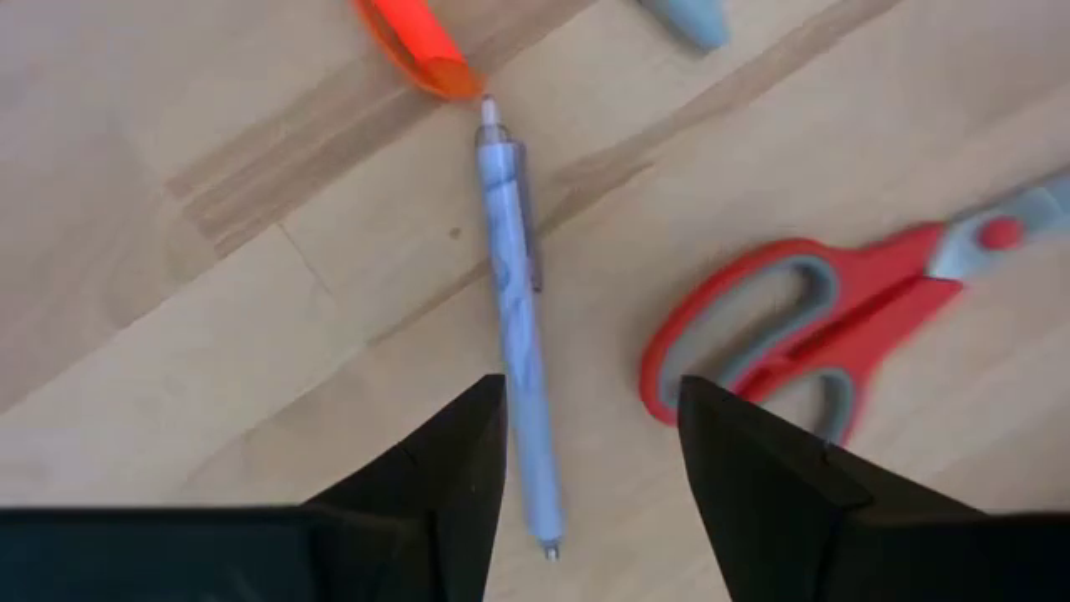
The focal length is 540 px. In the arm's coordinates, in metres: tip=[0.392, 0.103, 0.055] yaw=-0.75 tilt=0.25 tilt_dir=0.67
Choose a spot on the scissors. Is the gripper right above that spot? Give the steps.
Scissors: at (786, 326)
Going straight down, the gripper lands at: (563, 339)
Error right in the picture: about 0.070 m
Error up in the picture: about 0.005 m
Picture right, in the arm's axes = (cos(yaw), sin(yaw)) = (cos(-0.75), sin(-0.75)) = (0.732, -0.682)
Picture up, in the arm's axes = (-sin(yaw), cos(yaw)) = (0.682, 0.732)
Move = error right * picture right + error up * picture up = 0.070 * (0.732, -0.682) + 0.005 * (0.682, 0.732) = (0.055, -0.044) m
Target = tip + move = (0.392, 0.103) + (0.055, -0.044) = (0.447, 0.059) m
Distance to move = sqrt(0.055^2 + (-0.044)^2) = 0.070 m
Lined up (within 0.02 m)? 0.070 >= 0.02, so no
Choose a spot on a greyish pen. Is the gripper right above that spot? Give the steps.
Greyish pen: at (515, 301)
Going straight down, the gripper lands at: (563, 339)
Error right in the picture: about -0.014 m
Error up in the picture: about 0.013 m
Picture right, in the arm's axes = (cos(yaw), sin(yaw)) = (cos(-0.75), sin(-0.75)) = (0.732, -0.682)
Picture up, in the arm's axes = (-sin(yaw), cos(yaw)) = (0.682, 0.732)
Move = error right * picture right + error up * picture up = -0.014 * (0.732, -0.682) + 0.013 * (0.682, 0.732) = (-0.001, 0.019) m
Target = tip + move = (0.392, 0.103) + (-0.001, 0.019) = (0.391, 0.122) m
Distance to move = sqrt((-0.001)^2 + 0.019^2) = 0.019 m
Lined up (within 0.02 m)? 0.019 < 0.02, so yes
